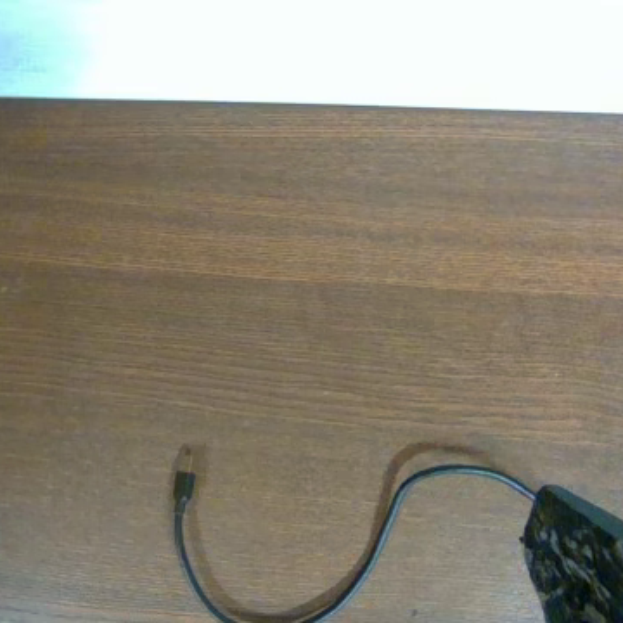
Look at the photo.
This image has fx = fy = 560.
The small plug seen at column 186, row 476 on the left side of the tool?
Yes
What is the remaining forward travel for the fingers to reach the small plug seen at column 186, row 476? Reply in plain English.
The along-axis distance from the fingertips to the small plug seen at column 186, row 476 works out to 9.5 inches.
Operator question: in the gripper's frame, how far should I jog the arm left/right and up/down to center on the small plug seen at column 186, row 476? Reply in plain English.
In the tool frame, pointing the fingers straight at the small plug seen at column 186, row 476 calls for a shift of 2.4 inches left and 8.4 inches down.
